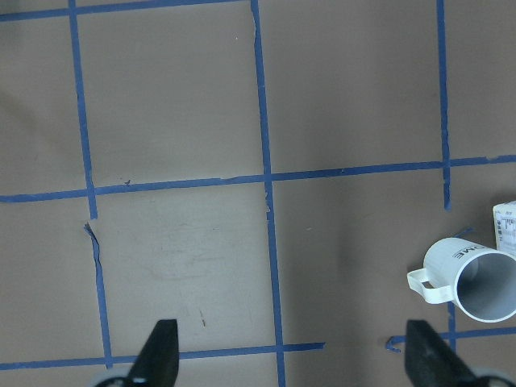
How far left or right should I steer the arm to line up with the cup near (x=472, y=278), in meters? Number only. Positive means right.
0.272
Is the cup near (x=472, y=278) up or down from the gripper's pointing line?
down
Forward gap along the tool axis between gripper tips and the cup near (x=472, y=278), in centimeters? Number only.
34.0
